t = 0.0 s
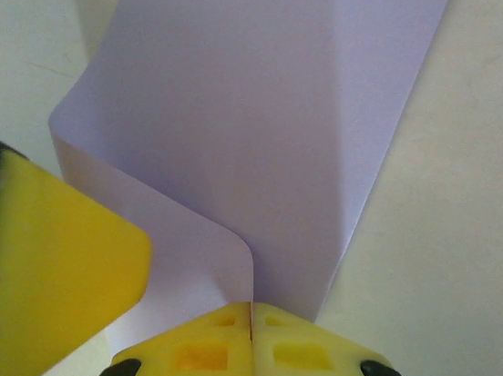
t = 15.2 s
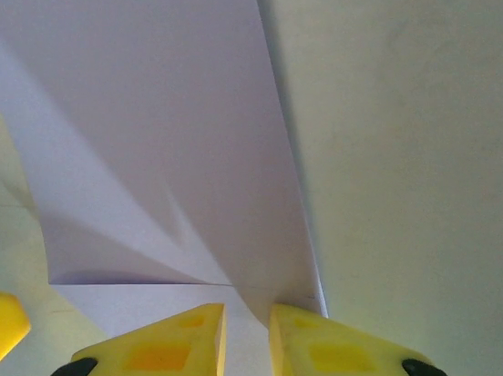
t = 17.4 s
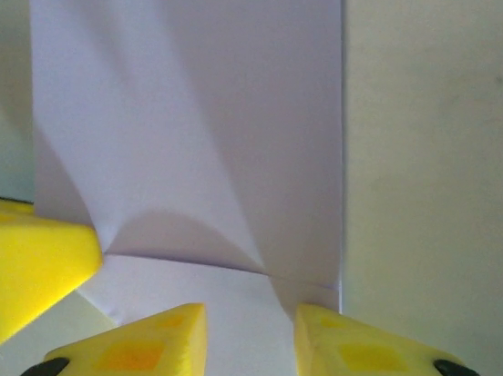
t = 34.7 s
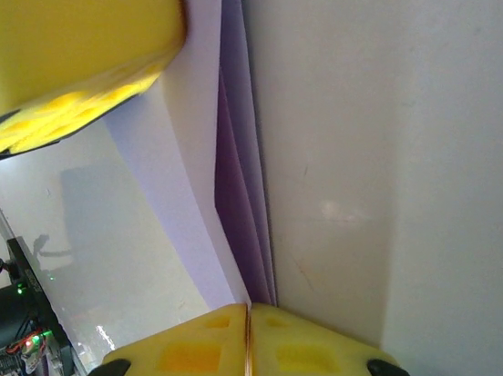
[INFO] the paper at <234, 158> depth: 86 millimetres
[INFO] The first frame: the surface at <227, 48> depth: 106 millimetres
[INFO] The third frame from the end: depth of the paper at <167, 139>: 88 millimetres
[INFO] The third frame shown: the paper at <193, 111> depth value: 103 millimetres
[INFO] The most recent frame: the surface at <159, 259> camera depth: 134 millimetres
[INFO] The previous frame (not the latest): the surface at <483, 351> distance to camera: 78 millimetres
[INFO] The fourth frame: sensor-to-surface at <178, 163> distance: 105 millimetres
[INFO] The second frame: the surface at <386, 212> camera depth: 70 millimetres
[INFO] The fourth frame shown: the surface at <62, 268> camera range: 274 millimetres
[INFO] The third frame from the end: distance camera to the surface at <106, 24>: 85 millimetres
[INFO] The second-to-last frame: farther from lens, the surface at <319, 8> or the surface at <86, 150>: The surface at <86, 150>
